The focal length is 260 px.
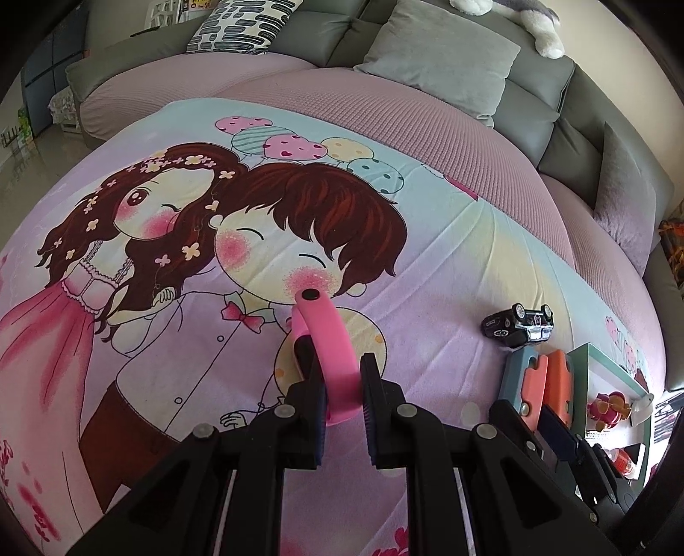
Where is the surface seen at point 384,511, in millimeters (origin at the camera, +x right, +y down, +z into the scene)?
(24, 118, 105)

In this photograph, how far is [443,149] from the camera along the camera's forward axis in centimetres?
33.9

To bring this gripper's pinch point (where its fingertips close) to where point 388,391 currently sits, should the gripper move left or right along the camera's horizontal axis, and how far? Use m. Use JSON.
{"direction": "right", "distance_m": 0.017}

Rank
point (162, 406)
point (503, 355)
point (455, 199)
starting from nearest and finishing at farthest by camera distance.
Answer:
point (162, 406), point (503, 355), point (455, 199)

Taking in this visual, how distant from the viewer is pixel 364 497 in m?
0.109

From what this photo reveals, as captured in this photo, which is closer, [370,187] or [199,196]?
[199,196]

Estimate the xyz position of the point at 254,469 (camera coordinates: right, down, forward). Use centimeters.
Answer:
(-2.1, 4.3, 5.2)

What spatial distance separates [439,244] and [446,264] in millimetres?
21

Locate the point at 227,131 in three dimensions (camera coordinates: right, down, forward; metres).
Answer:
(-0.123, -0.177, 0.225)

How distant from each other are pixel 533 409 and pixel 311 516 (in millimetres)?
160

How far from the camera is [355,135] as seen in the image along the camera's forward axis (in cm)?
28.7

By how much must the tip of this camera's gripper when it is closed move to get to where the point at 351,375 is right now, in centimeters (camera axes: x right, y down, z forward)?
(0.4, -0.3, -3.0)

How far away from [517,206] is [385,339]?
340 mm

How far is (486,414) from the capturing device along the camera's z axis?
0.147 metres

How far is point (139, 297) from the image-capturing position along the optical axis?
0.131 m

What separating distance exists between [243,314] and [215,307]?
0.059 ft

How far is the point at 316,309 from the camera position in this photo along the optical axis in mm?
111

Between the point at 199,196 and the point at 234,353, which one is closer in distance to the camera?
the point at 234,353

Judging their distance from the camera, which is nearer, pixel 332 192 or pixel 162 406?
pixel 162 406

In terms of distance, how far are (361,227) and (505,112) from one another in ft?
2.528

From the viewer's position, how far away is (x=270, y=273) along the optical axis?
0.160m

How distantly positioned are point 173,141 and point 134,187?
0.080m

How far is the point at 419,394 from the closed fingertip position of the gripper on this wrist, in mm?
56

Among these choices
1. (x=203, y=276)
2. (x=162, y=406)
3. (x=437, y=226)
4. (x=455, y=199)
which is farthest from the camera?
(x=455, y=199)

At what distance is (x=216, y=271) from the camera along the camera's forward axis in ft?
0.501

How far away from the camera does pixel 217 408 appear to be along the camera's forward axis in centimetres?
11.7

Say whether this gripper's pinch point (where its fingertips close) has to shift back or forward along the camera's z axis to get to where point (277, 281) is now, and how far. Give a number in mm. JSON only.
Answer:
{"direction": "forward", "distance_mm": 29}
